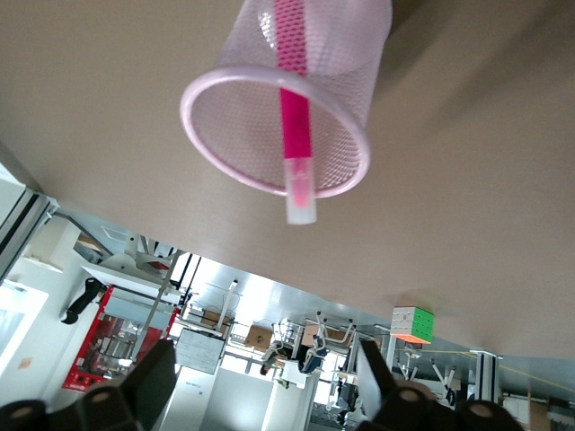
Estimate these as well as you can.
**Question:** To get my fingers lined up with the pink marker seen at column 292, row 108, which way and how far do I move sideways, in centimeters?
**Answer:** Probably 1.1 cm right.

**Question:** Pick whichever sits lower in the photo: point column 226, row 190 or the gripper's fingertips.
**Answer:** In the photo, the gripper's fingertips appear lower than point column 226, row 190.

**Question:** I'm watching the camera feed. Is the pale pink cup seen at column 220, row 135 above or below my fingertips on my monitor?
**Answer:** The pale pink cup seen at column 220, row 135 appears above the fingertips in the frame.

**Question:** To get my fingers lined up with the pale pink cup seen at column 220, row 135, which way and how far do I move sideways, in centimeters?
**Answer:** Probably 2.4 cm left.

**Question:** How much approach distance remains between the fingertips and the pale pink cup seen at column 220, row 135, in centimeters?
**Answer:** 1.8 cm.

